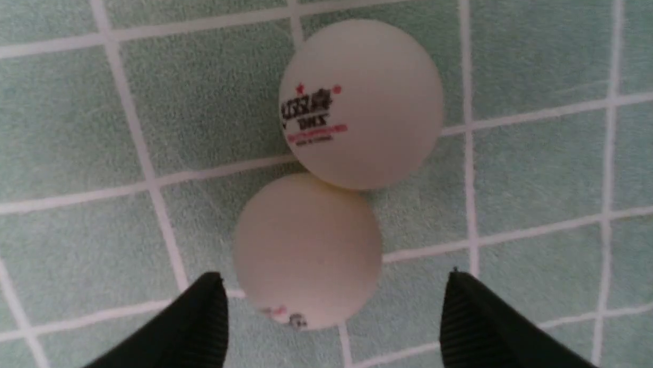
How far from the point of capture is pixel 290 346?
0.163m

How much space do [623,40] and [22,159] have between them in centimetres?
17.8

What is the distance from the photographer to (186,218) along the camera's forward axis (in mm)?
143

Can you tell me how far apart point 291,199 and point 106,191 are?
0.058m

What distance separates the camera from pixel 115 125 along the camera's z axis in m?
0.131

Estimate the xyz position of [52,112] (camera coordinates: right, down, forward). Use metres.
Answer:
(-0.073, -0.019, 0.128)

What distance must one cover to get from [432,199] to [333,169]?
54mm

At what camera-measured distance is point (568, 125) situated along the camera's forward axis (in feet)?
0.503

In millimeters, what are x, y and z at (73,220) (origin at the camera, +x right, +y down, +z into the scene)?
(-72, 11, 138)

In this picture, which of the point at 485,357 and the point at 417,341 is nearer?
the point at 485,357

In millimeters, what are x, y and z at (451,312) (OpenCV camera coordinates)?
(29, 30, 112)

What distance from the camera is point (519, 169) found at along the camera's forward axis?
155 mm

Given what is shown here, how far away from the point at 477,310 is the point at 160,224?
93 millimetres

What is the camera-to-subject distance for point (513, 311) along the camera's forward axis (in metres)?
0.094

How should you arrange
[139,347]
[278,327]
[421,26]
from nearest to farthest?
[139,347] < [421,26] < [278,327]

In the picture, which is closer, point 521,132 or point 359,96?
point 359,96

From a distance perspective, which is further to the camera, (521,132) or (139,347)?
(521,132)

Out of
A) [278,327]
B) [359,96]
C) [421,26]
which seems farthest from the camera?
[278,327]

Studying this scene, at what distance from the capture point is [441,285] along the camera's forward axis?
0.541ft

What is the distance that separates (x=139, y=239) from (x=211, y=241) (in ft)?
0.069

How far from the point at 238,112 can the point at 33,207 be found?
6.3cm

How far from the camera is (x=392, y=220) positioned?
154 mm

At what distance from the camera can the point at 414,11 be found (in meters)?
0.136
